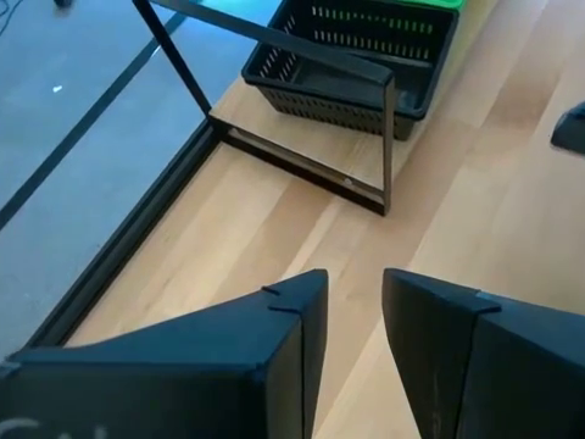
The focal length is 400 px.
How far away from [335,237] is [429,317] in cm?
28.5

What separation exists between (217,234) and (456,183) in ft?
0.759

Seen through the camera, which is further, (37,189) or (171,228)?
(37,189)

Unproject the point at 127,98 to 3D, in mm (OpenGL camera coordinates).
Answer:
(-653, 482, -1607)

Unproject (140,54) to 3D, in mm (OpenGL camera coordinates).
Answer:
(-636, 696, -1699)

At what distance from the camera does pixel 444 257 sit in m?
0.332

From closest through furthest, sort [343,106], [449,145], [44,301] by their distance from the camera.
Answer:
[343,106] < [449,145] < [44,301]

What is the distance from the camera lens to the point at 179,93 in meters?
1.564

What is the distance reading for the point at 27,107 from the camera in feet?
5.572

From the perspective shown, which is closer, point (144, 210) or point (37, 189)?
point (144, 210)

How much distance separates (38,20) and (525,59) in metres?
2.253

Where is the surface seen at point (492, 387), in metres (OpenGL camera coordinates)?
(0.029, -0.025, -0.055)

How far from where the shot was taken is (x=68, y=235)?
1377mm

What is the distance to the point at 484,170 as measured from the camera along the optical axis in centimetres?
35.7

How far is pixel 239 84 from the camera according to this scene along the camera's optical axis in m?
0.399

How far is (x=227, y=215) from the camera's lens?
0.393 metres

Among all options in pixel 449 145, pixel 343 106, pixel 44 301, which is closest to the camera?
pixel 343 106

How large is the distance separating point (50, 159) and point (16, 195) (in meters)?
0.177

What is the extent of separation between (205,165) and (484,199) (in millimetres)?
277

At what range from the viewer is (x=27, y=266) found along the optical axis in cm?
135.8

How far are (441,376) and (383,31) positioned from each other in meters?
0.360

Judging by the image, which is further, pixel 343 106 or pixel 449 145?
pixel 449 145

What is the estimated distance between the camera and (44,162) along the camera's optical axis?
1.543 meters
